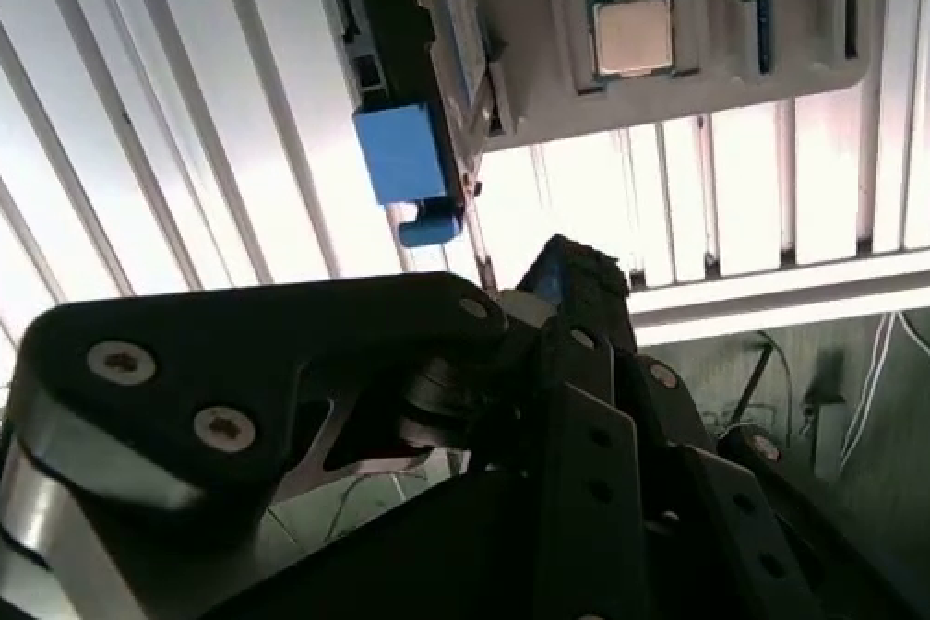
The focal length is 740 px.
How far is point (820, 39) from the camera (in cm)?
31.7
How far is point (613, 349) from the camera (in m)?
0.133
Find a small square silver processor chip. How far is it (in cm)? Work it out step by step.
Position in the image: (633, 24)
Endpoints: (595, 36), (671, 33)
Apparent size = √((671 - 595)² + (36 - 33)²) = 76 px
Real size ≈ 3.2 cm
Depth = focal length · real size / apparent size = 740 · 3.2 / 76 = 31.2 cm
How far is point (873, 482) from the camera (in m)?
1.559
